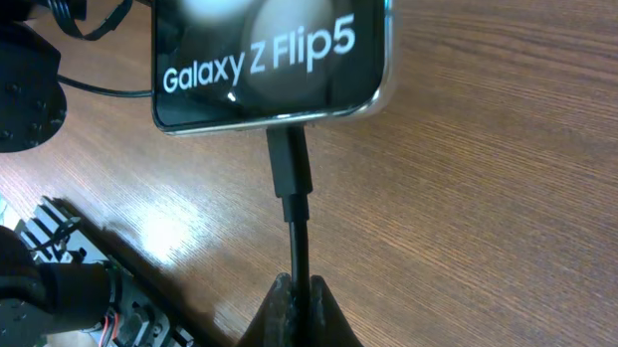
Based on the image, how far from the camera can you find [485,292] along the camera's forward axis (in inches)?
8.90

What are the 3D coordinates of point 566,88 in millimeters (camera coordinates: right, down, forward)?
(191, -63, 239)

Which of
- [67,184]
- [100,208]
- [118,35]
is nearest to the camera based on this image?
[100,208]

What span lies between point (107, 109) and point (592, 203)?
55.1cm

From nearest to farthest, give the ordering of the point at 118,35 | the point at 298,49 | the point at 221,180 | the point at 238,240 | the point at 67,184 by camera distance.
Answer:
1. the point at 298,49
2. the point at 238,240
3. the point at 221,180
4. the point at 67,184
5. the point at 118,35

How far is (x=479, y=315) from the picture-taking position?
22.4 cm

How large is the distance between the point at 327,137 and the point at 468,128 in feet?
0.393

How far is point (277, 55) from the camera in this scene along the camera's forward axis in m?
0.068

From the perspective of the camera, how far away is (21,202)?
486 mm

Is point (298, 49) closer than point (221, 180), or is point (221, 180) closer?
point (298, 49)

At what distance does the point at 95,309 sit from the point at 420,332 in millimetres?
287

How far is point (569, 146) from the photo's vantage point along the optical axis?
229 millimetres

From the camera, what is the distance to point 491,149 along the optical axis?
0.249 meters

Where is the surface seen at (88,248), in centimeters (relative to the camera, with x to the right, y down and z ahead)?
(-24.6, 8.3, 35.4)

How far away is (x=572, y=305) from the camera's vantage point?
8.12 inches

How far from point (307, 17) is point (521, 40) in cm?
27.3

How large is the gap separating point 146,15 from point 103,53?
0.315 ft

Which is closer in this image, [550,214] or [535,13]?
[550,214]

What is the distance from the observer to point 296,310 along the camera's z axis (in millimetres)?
80

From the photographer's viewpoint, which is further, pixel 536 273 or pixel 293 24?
pixel 536 273

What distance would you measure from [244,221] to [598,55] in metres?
0.318

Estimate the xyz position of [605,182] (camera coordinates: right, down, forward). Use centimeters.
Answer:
(19.8, 0.6, 21.6)

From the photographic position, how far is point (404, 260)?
252mm
